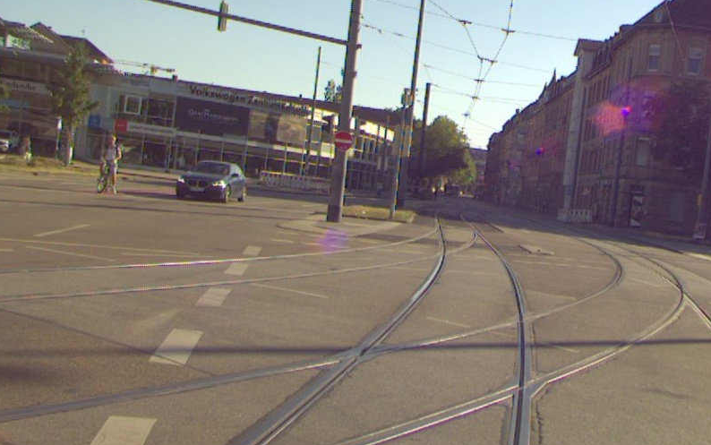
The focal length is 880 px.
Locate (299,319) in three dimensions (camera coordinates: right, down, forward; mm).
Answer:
(-548, 941, 9046)

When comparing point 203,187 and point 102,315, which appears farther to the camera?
point 203,187

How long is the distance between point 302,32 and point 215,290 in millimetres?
17838

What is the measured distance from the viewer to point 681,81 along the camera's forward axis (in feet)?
213

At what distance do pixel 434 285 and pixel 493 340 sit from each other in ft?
15.1

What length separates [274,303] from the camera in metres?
9.83

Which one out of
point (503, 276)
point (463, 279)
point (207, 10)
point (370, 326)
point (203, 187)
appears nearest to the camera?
point (370, 326)

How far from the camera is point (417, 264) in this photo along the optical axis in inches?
670

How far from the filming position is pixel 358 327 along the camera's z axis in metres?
9.11

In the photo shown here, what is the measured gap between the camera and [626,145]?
2669 inches

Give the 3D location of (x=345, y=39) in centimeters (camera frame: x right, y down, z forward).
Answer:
(-26, -538, 2702)

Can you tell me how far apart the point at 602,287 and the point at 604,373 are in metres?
9.11

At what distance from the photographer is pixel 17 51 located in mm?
66796

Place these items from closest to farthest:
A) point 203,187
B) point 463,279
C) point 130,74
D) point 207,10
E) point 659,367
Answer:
1. point 659,367
2. point 463,279
3. point 207,10
4. point 203,187
5. point 130,74

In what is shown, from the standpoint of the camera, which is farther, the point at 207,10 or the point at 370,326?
the point at 207,10

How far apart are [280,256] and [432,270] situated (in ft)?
9.05

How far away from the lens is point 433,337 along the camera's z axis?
355 inches

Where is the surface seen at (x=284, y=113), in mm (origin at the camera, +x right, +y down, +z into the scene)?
(-6238, -9398, 79795)

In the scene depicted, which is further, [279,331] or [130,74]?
[130,74]

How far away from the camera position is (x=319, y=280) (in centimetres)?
1252

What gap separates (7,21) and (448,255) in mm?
64666

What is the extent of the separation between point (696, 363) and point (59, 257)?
7820mm

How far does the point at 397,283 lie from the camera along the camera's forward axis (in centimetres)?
1336
